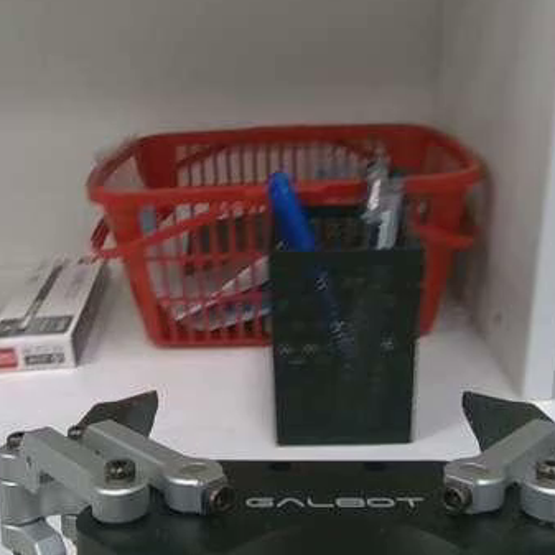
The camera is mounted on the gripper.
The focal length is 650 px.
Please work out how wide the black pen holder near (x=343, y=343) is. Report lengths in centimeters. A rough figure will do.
Approximately 7 cm.
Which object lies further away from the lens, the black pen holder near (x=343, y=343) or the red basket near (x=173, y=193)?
The red basket.
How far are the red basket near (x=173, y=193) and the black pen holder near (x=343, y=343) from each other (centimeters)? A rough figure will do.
Approximately 13 cm.
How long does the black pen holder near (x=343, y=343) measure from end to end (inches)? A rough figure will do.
Approximately 5 in.
